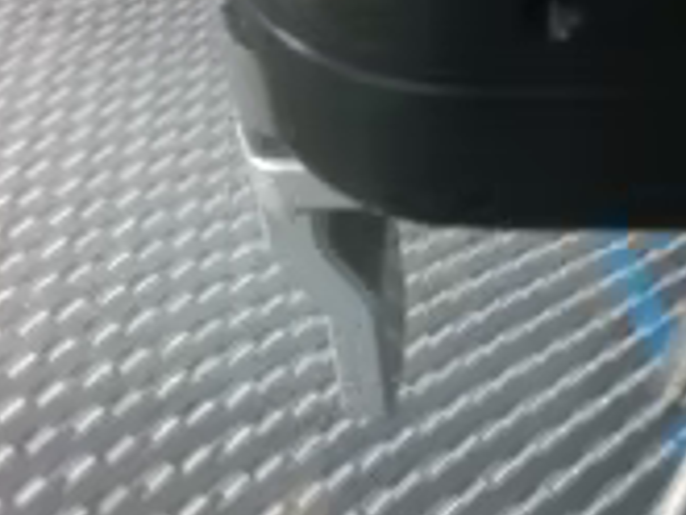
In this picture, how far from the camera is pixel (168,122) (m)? 0.516 m
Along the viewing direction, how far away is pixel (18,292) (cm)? 39.9 cm
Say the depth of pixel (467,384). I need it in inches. 16.2 in
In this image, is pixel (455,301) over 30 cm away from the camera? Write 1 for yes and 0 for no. 1
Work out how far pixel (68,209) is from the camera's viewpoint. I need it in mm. 445 mm
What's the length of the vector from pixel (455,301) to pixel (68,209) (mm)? 135 mm
